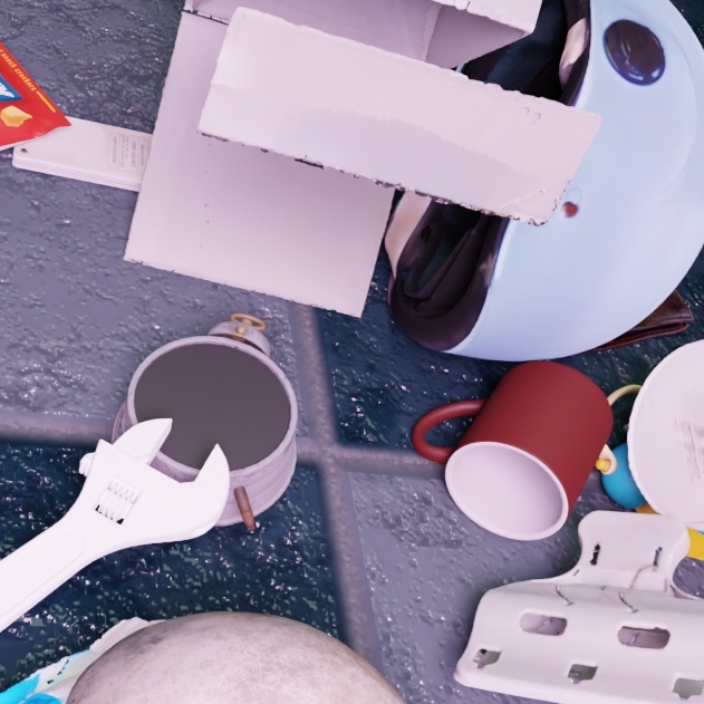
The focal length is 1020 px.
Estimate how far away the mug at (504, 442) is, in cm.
61.7
